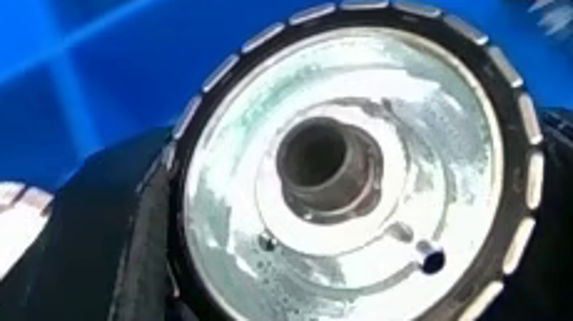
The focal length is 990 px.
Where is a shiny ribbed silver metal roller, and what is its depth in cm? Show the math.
Location: (367, 245)
Edge pixels: (176, 225), (544, 209)
Size in the image = √((544 - 176)² + (225 - 209)²) = 368 px
Real size ≈ 3.5 cm
Distance = focal length · real size / size in the image = 990 · 3.5 / 368 = 9.4 cm
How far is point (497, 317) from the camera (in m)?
0.09
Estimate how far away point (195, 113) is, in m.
0.10
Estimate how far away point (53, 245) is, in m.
0.08
